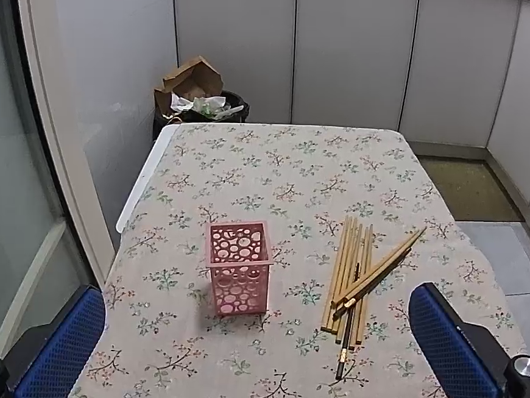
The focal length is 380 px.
[request] With the gripper fingers opening to 1 in, is the pink perforated holder at <229, 291> narrow enough to fit between them?
A. Yes
B. No
[reply] B
[request] Toward which side of the frame must the pink perforated holder at <229, 291> be moved to get to the wooden chopstick at <345, 298>? Pick left or right.
A. right
B. left
[reply] A
